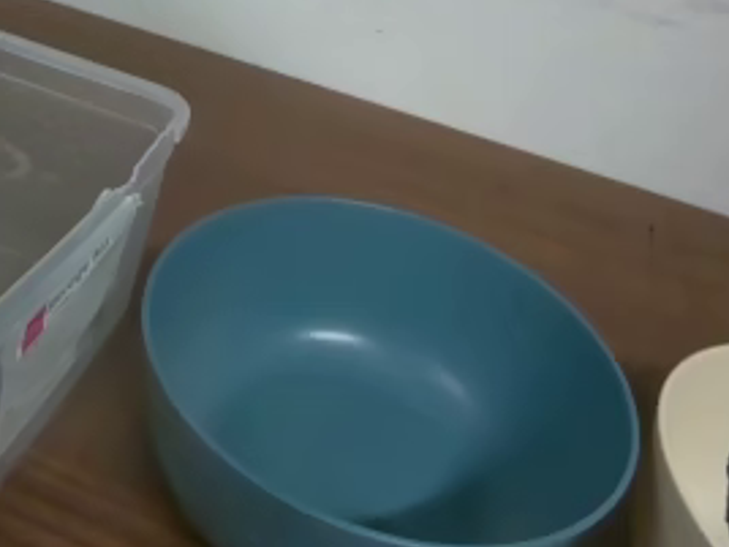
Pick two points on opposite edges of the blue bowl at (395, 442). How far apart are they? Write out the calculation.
Physical size ≈ 15.8 cm
Edge pixels: (153, 408), (632, 408)
Apparent size = 632 - 153 = 479 px
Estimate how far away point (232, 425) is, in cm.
33.2
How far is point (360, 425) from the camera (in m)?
0.35
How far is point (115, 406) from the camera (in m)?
0.33
